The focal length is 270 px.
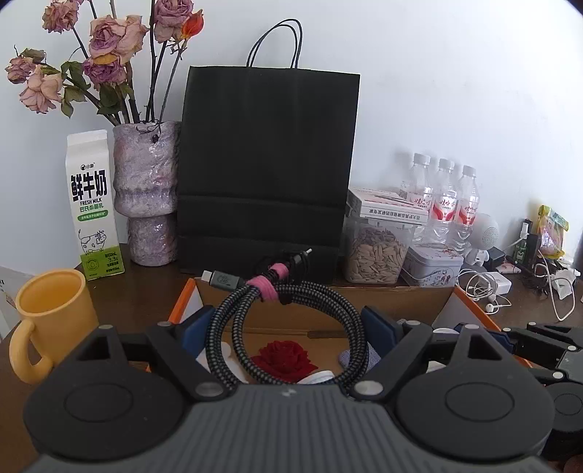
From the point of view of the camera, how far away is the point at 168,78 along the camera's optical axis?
0.395 m

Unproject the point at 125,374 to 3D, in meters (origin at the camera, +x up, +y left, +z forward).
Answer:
(-0.035, 0.044, 0.057)

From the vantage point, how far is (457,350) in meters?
0.072

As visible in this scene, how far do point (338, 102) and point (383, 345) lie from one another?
0.331 m

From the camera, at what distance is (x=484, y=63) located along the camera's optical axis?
394 millimetres

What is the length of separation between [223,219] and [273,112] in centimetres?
17.4

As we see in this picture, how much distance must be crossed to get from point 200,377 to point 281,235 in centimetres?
35.2

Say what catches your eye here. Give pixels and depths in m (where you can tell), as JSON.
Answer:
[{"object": "dark wooden desk", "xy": [146, 291], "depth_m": 0.362}, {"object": "open cardboard box", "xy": [304, 320], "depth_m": 0.307}, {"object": "coiled braided cable", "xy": [284, 313]}]

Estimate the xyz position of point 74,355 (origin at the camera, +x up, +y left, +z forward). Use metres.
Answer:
(-0.037, 0.071, 0.062)

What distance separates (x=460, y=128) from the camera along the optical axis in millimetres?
458

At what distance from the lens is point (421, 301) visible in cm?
31.0

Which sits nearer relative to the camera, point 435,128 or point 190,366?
point 190,366

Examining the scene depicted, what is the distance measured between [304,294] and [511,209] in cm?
68.9

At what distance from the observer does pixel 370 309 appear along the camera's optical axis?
0.447 feet

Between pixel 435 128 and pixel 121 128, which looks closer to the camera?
pixel 121 128

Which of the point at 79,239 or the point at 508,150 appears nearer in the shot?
the point at 79,239

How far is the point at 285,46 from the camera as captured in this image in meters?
0.391

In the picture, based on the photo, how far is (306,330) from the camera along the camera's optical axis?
31.4cm
